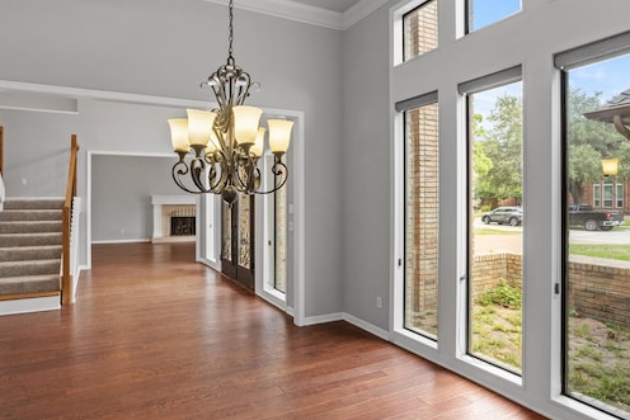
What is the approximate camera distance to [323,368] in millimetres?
3505

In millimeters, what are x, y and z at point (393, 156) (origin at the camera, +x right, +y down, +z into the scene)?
(753, -523, 4077)

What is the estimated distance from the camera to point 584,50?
2.60 metres

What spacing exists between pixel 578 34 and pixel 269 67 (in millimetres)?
2721

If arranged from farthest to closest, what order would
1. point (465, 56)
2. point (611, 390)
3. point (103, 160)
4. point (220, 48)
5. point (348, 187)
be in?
point (103, 160) → point (348, 187) → point (220, 48) → point (465, 56) → point (611, 390)

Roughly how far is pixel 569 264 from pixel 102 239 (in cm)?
1241

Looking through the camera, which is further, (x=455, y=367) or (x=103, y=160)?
(x=103, y=160)

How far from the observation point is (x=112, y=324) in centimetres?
459

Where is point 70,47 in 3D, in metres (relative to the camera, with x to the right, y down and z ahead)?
(-2.08, -1.38, 3.35)

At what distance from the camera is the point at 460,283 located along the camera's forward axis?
350 cm

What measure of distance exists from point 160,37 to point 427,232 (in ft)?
10.1

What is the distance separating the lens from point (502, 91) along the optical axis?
321cm

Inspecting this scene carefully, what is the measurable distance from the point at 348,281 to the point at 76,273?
191 inches

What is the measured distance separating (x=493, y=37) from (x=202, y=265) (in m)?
7.09

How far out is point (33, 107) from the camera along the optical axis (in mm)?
8834

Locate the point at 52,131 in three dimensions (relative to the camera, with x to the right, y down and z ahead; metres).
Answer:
(-5.77, -1.73, 8.64)

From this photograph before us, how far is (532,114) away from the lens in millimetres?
2858

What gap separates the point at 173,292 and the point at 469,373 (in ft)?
14.4

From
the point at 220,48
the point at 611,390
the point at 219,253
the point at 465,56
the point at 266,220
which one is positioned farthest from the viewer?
the point at 219,253

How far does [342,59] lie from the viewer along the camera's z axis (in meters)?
4.78

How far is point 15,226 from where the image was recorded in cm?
625

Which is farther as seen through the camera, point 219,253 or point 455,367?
point 219,253

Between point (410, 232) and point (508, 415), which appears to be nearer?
point (508, 415)
